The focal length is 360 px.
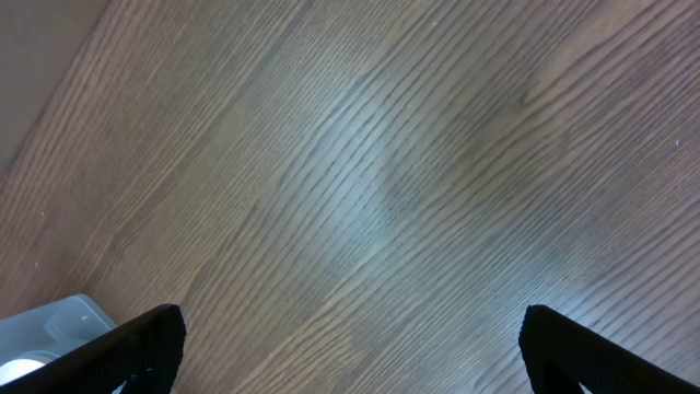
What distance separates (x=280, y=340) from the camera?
1.261ft

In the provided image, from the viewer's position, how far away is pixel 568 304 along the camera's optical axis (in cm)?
32.3

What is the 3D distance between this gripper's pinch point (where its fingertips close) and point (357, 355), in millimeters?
305

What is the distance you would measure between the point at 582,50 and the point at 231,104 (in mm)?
319

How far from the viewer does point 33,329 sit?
1.237ft

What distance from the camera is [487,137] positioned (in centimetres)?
31.5

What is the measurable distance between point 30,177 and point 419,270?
0.458 meters

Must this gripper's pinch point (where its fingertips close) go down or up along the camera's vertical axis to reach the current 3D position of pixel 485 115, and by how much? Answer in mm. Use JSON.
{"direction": "up", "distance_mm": 106}

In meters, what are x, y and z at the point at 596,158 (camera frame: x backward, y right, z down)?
(-0.301, 0.214, -0.032)

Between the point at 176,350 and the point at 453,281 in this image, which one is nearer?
the point at 176,350

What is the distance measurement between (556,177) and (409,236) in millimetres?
139

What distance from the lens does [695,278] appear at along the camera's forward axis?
301 millimetres

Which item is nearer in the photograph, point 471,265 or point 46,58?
point 471,265

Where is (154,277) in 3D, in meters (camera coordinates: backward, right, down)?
(-0.402, -0.219, 0.093)

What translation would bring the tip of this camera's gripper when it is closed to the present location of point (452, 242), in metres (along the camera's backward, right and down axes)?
(-0.239, 0.099, 0.009)

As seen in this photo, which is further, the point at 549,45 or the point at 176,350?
the point at 549,45

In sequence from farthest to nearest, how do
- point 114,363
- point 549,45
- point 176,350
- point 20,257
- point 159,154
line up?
1. point 20,257
2. point 159,154
3. point 549,45
4. point 176,350
5. point 114,363

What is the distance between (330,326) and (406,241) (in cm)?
12.2

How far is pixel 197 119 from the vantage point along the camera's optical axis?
1.193 ft

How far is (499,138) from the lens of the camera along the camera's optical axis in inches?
12.32

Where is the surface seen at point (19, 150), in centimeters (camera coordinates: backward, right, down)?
(-41.0, -38.3, -5.3)

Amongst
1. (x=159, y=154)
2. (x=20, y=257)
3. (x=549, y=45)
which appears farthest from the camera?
(x=20, y=257)

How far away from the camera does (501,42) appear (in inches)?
11.87

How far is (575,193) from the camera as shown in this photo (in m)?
0.308

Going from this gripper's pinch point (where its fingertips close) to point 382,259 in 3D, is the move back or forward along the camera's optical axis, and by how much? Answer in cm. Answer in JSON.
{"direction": "forward", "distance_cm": 25.5}

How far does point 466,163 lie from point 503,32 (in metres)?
0.115

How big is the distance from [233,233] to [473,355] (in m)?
0.272
